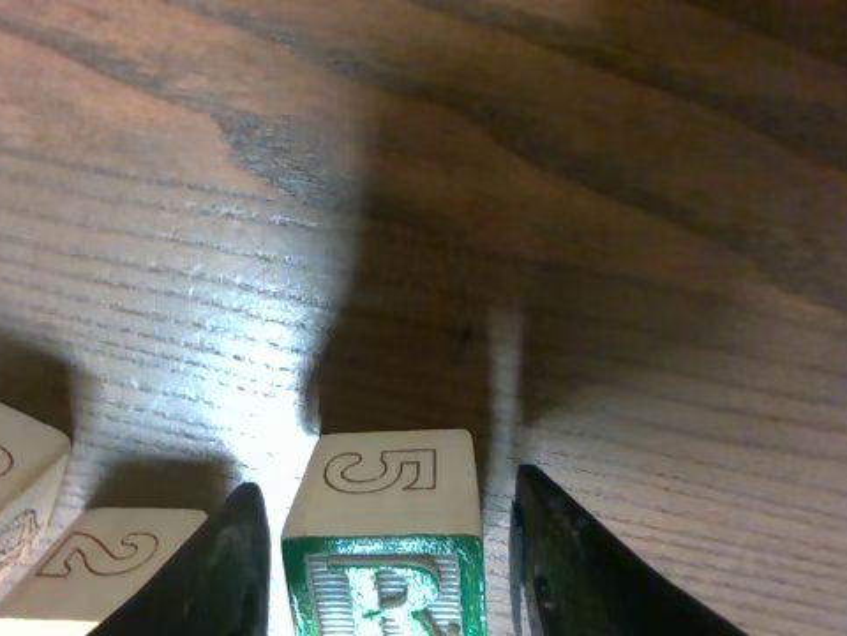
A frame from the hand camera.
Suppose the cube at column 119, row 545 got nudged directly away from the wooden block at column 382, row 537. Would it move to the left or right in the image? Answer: left
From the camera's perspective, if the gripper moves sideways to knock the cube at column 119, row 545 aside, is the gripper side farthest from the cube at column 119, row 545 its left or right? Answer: right
